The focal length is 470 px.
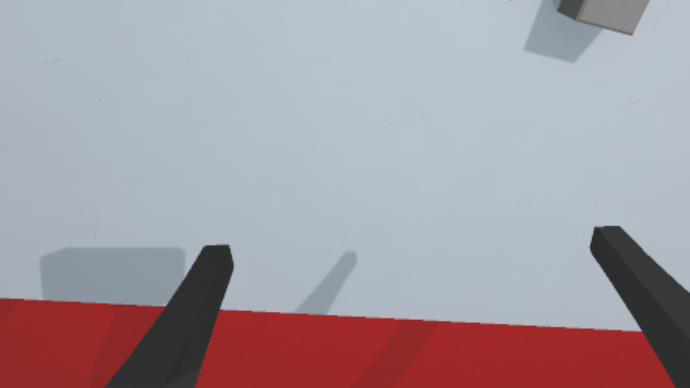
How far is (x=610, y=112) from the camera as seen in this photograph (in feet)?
0.786

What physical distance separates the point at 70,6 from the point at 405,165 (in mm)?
183

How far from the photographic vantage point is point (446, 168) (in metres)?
0.263

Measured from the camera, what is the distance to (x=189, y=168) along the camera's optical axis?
27.5 centimetres

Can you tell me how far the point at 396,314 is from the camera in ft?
1.056

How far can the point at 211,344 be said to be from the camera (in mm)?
1535

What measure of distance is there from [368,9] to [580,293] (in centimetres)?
22.7

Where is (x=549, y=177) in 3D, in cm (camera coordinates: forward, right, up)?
(26.1, 11.8, 0.9)

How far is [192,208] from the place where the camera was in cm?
28.8

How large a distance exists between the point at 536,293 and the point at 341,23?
0.212 m

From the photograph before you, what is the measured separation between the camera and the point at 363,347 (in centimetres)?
150.5

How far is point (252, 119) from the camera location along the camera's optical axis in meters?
0.257

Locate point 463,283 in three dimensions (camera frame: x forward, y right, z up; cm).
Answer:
(30.4, 7.8, -5.9)

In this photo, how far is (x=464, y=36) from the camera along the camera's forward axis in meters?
0.226

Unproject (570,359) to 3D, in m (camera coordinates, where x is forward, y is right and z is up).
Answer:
(1.480, 0.731, -0.535)
